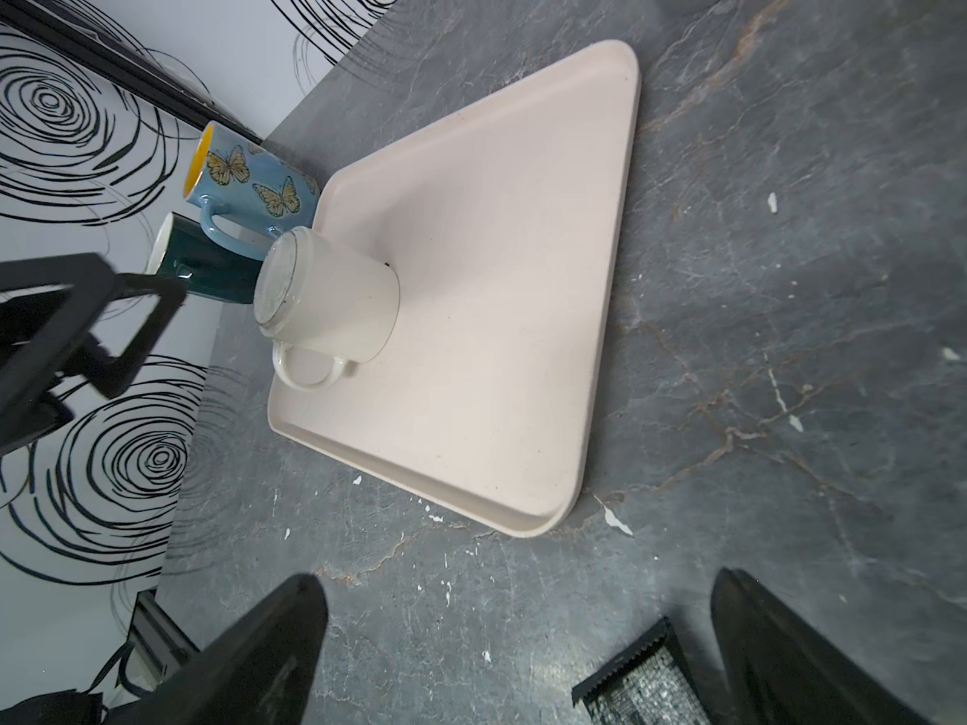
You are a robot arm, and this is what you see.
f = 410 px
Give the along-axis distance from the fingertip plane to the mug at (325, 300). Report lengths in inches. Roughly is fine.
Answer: ~9 in.
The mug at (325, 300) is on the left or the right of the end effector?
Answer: Left.
